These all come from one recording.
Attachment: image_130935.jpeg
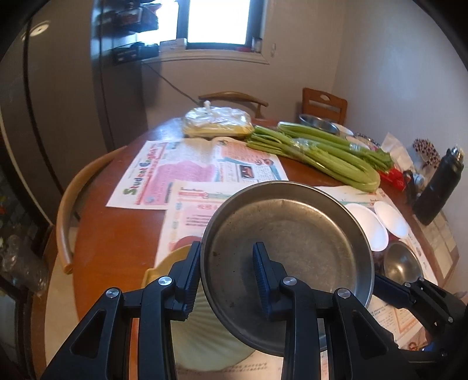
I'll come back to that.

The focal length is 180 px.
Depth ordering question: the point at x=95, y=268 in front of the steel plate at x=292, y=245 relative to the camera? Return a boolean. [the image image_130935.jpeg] false
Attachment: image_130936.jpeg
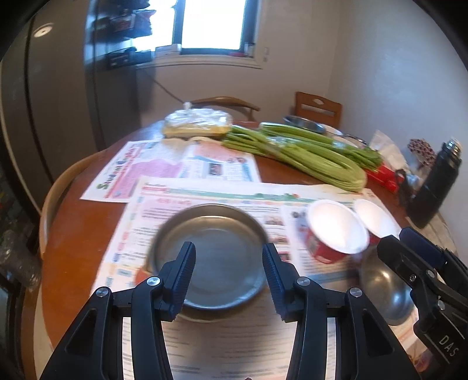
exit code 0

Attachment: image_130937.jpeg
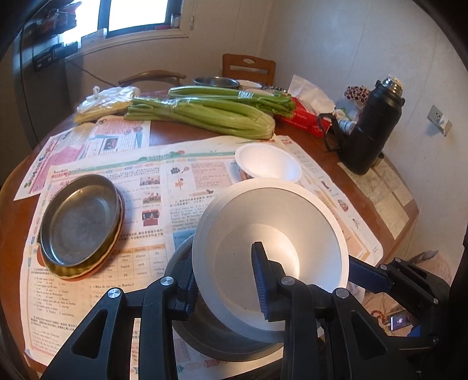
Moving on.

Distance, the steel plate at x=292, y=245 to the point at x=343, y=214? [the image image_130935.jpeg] 5.6 centimetres
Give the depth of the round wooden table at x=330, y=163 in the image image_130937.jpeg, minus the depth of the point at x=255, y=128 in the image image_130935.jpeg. -7.1 centimetres
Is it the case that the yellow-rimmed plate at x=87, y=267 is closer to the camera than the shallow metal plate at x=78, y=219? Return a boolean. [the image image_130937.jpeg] true
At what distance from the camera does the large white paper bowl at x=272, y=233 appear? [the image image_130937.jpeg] 15.1 centimetres
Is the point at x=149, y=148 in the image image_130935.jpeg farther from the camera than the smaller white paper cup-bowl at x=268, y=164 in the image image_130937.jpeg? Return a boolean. true
